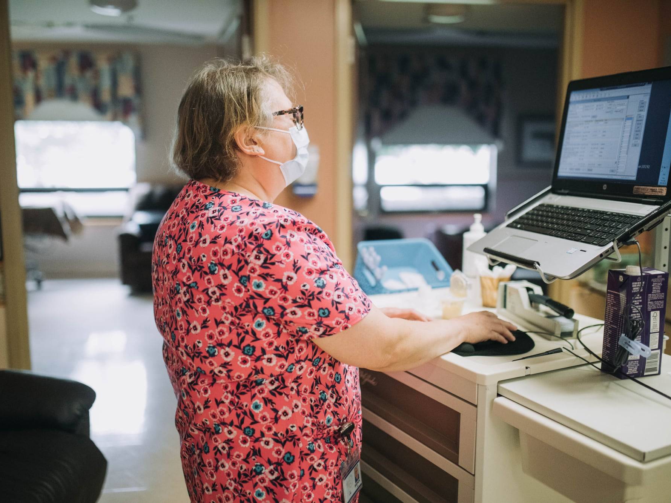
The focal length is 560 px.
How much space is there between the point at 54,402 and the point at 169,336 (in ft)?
3.03

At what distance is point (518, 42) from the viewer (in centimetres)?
619

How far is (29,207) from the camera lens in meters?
5.53

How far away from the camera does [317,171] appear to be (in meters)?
2.75

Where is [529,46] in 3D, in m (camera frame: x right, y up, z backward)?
(2.15, 2.27, -6.27)

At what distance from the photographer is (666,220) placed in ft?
3.84

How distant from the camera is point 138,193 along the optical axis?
5.98m

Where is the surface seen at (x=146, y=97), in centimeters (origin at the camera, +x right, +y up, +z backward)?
(-220, 179, -651)

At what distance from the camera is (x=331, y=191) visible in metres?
2.78

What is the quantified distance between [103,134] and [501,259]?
20.3 ft

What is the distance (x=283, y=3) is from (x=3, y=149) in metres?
1.40

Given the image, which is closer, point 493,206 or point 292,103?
point 292,103

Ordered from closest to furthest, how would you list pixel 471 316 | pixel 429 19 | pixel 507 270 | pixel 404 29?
pixel 471 316
pixel 507 270
pixel 429 19
pixel 404 29

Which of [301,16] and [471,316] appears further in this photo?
[301,16]

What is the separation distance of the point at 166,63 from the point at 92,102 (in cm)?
95

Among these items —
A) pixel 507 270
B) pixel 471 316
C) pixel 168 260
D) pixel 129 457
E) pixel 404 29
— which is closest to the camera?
pixel 168 260

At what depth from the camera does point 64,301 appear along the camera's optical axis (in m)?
5.28

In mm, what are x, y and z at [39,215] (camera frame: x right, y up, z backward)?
(-2928, 352, -5532)

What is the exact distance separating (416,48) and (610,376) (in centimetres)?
559

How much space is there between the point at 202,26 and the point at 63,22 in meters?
1.32

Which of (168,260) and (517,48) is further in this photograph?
(517,48)

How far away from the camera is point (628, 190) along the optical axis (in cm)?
119

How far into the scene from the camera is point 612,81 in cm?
124
